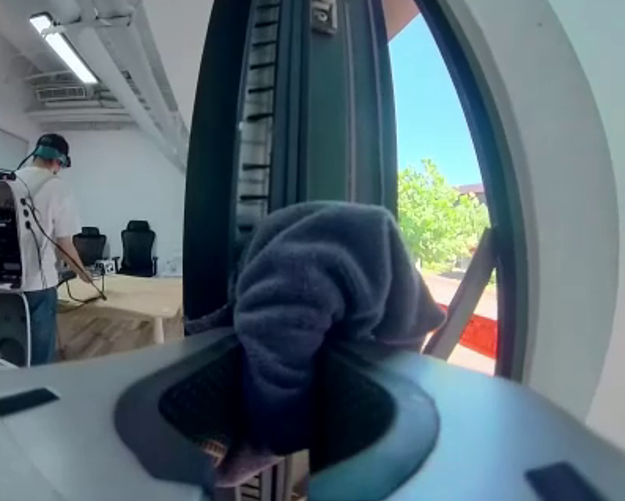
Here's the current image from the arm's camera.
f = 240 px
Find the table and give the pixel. x=118, y=303
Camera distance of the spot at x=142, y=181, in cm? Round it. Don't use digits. Two hundred ninety-seven centimetres.
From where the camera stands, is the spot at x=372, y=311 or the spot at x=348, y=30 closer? The spot at x=372, y=311.
